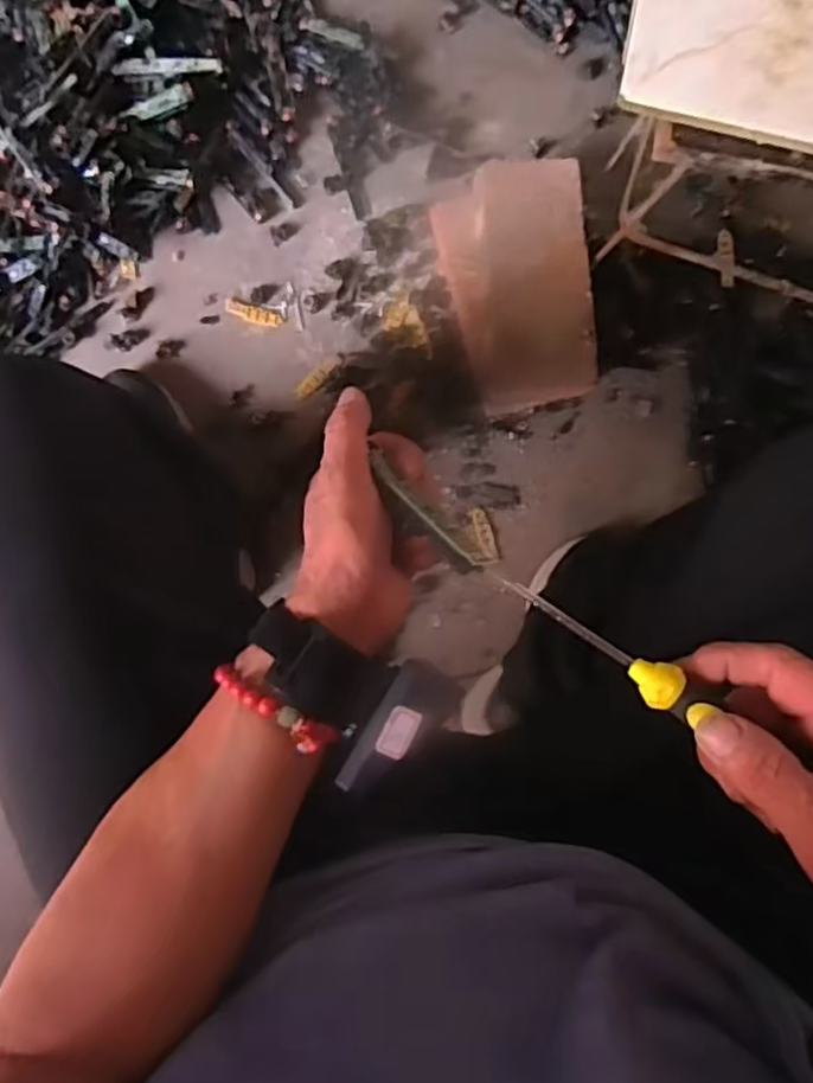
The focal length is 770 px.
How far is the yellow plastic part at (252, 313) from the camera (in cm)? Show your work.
Edge pixels: (225, 307), (284, 321)
Physical size ≈ 6.5 cm
Apparent size = √((284 - 225)² + (321 - 307)²) = 61 px
Depth = focal length × physical size / apparent size = 770 × 6.5 / 61 = 82.0 cm
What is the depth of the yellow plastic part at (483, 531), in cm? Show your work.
Edge pixels: (476, 506), (490, 563)
Physical size ≈ 6.4 cm
Apparent size = √((490 - 476)² + (563 - 506)²) = 59 px
Depth = focal length × physical size / apparent size = 770 × 6.4 / 59 = 83.5 cm
